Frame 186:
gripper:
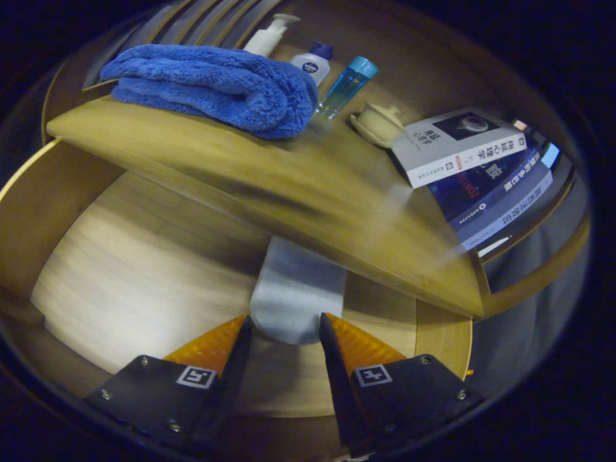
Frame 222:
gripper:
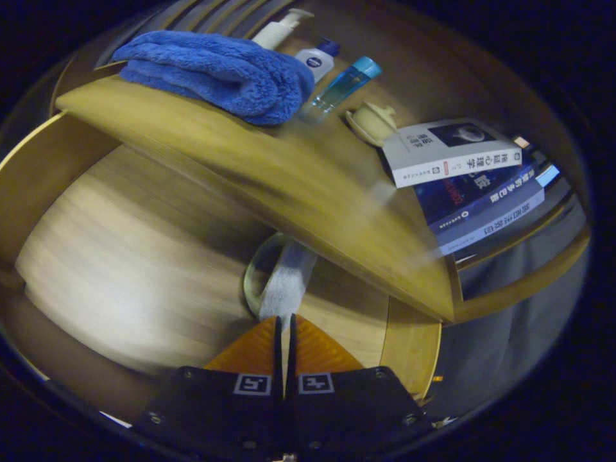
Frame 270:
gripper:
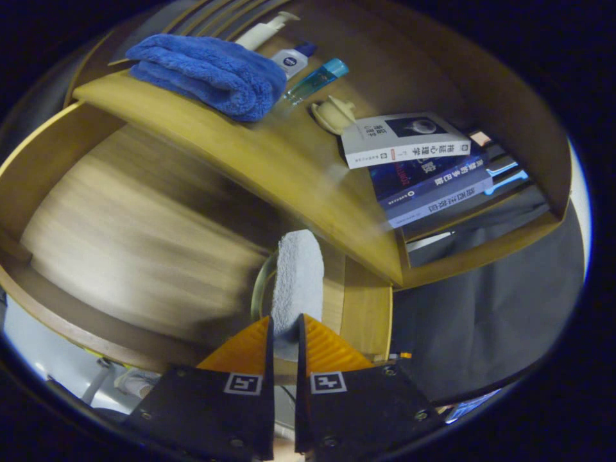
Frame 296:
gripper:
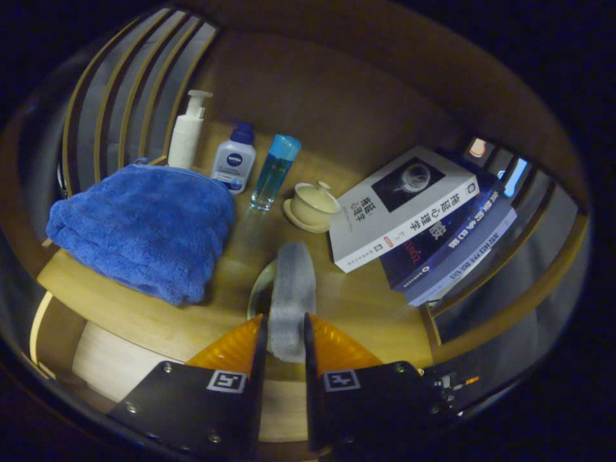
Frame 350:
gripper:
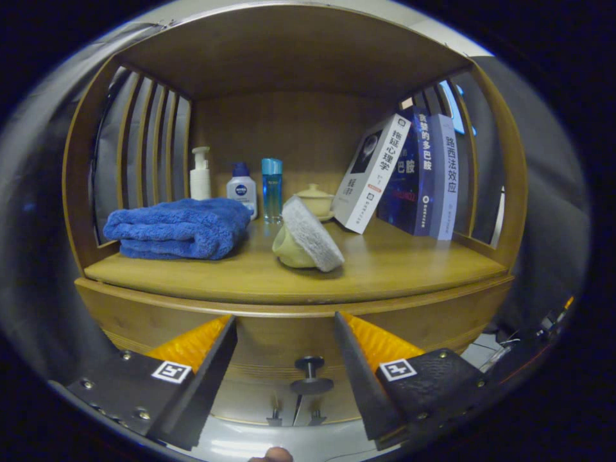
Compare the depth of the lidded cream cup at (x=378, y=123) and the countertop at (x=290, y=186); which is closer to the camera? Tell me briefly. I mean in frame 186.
That's the countertop.
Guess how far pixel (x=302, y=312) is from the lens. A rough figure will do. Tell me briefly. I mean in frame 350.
Estimated at 14 centimetres.
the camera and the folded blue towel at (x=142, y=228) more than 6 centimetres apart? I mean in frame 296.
yes
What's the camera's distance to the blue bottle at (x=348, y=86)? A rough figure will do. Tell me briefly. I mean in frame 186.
The camera is 25 centimetres from the blue bottle at (x=348, y=86).
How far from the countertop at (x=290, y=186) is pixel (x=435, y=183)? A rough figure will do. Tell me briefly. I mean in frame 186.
It comes to 35 centimetres.
